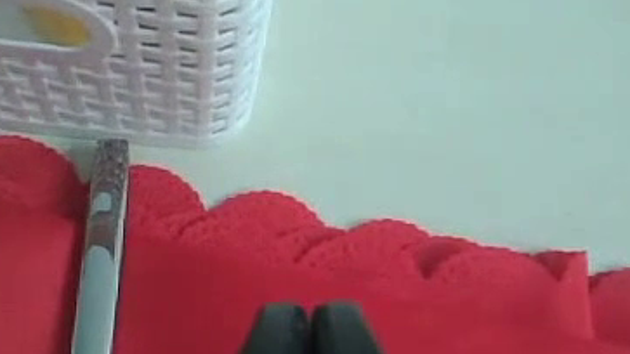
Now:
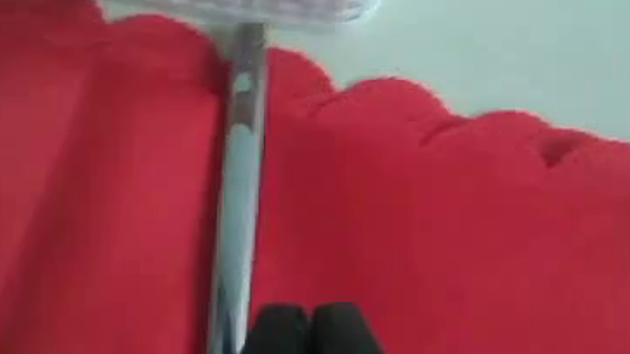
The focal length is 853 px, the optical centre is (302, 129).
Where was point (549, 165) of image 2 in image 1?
[427, 275]
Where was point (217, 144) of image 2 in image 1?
[72, 274]
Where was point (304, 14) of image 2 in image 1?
[168, 129]
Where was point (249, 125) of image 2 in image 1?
[109, 251]
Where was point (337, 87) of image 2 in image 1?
[205, 204]
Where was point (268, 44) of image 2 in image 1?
[130, 161]
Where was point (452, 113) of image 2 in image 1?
[326, 225]
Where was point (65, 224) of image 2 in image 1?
out of view
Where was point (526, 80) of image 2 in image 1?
[401, 189]
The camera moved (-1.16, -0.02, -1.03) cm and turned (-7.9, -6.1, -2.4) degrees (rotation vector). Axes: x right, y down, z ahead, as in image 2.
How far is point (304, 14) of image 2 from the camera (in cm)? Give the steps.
Same point in image 1: (168, 129)
Lens distortion: small
Corrected for the turn = (168, 129) rotated by (7.9, 6.1, 2.4) degrees = (262, 7)
Disparity in x = 262 - 304 = -42 px
Pixels from centre = 262 - 302 = -40 px
Depth = (focal length * move right - pixels from centre * move ahead) / disparity = (853 * (-1.16) - (-40) * (-1.03)) / (-42) = (-989.48 - 41.2) / (-42) = -1030.68 / (-42) = 24.5 cm
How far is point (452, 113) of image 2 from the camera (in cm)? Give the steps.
Same point in image 1: (326, 225)
Lens distortion: small
Corrected for the turn = (326, 225) rotated by (7.9, 6.1, 2.4) degrees = (416, 110)
Disparity in x = 416 - 452 = -36 px
Pixels from centre = 416 - 302 = 114 px
Depth = (focal length * move right - pixels from centre * move ahead) / disparity = (853 * (-1.16) - 114 * (-1.03)) / (-36) = (-989.48 - (-117.42)) / (-36) = -872.06 / (-36) = 24.2 cm
